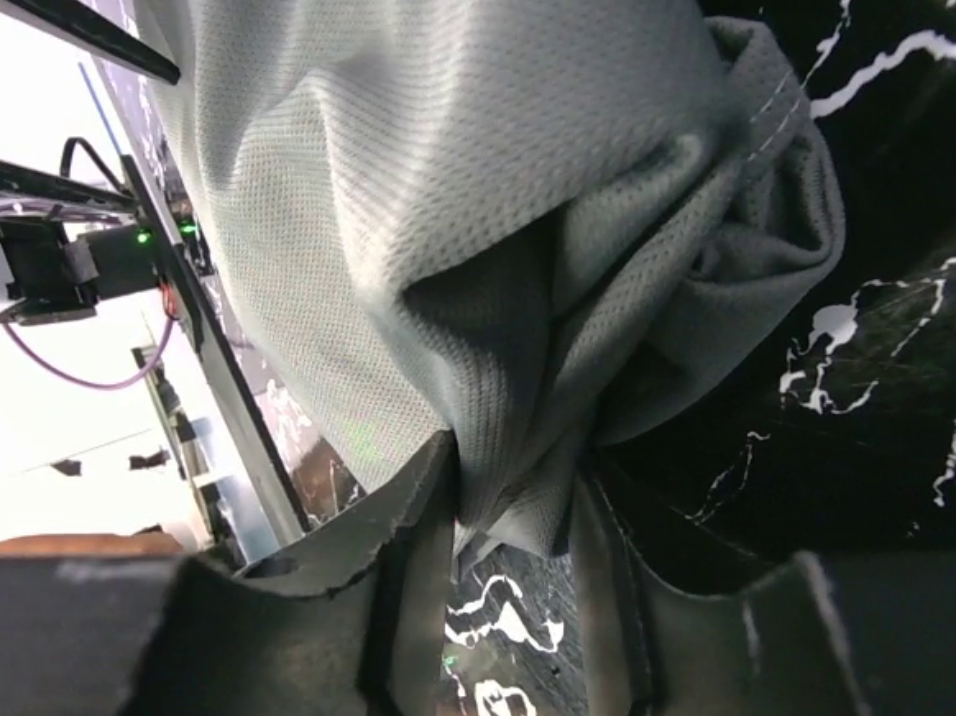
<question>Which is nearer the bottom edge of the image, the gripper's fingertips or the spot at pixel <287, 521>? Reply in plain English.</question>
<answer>The spot at pixel <287, 521> is closer to the bottom edge than the gripper's fingertips.</answer>
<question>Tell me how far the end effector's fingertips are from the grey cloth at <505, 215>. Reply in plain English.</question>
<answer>The Euclidean distance from the gripper fingertips to the grey cloth at <505, 215> is 7.4 centimeters.</answer>
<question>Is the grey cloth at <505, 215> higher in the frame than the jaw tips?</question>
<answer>Yes.</answer>
